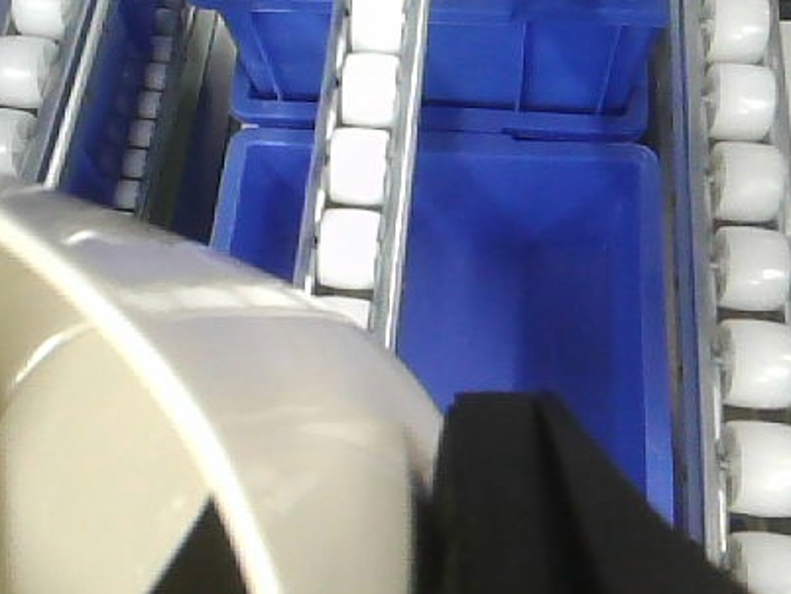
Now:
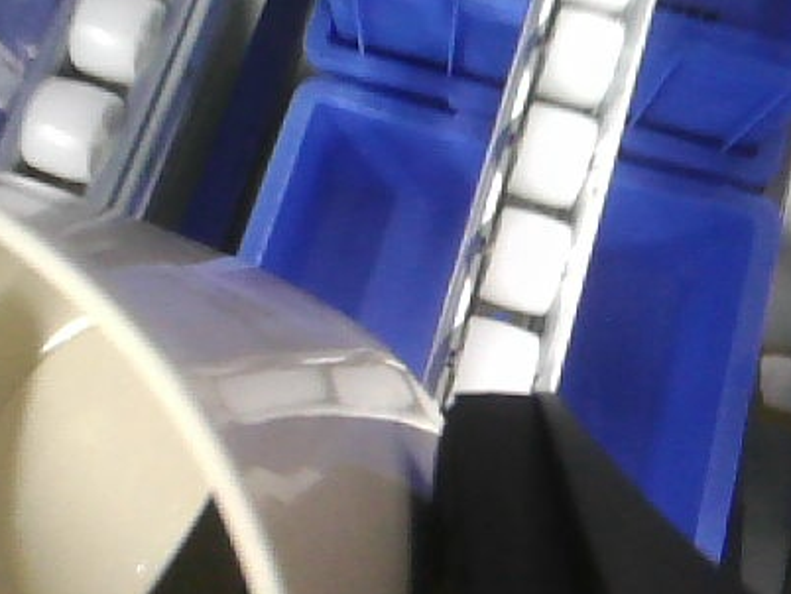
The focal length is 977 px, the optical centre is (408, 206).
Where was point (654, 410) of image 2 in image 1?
[606, 366]
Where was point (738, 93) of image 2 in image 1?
[585, 50]
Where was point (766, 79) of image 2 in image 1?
[599, 29]
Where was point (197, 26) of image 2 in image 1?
[106, 0]
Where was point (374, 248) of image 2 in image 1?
hidden
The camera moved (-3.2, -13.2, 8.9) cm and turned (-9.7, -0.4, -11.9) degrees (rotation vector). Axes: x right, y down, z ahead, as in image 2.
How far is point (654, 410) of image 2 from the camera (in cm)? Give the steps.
Same point in image 1: (606, 366)
Lens distortion: small
Without the rotation = (606, 366) rotated by (9.7, 0.4, 11.9) degrees = (590, 238)
Shift in y = 238 − 410 = -172 px
Pixels from centre = 238 − 206 = 32 px
Depth = (focal length × move down − pixels from centre × move ahead) / shift = (977 × (-13.2) − 32 × 8.9) / (-172) = (-12896.4 − 284.8) / (-172) = -13181.2 / (-172) = 76.6 cm
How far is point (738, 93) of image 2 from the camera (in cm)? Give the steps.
Same point in image 1: (585, 50)
Lens distortion: small
Without the rotation = (585, 50) rotated by (9.7, 0.4, 11.9) degrees = (646, -82)
Shift in y = -82 − 93 = -175 px
Pixels from centre = -82 − 206 = -288 px
Depth = (focal length × move down − pixels from centre × move ahead) / shift = (977 × (-13.2) − (-288) × 8.9) / (-175) = (-12896.4 − (-2563.2)) / (-175) = -10333.2 / (-175) = 59.0 cm
